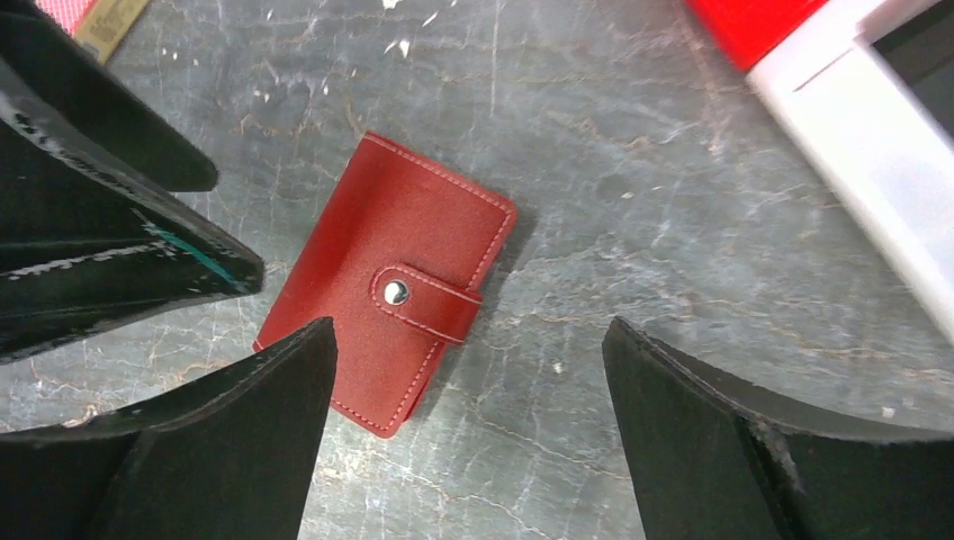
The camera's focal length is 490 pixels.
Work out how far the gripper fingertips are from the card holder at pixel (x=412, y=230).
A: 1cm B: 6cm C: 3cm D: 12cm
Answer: B
